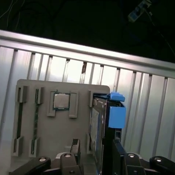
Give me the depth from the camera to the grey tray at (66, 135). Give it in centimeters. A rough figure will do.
About 32 centimeters
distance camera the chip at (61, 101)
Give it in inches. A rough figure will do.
About 12 inches
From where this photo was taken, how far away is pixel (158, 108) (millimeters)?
About 346 millimeters
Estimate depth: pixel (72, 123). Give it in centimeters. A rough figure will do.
About 32 centimeters
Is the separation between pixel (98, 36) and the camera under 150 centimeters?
Yes
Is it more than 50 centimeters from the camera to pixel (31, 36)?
No
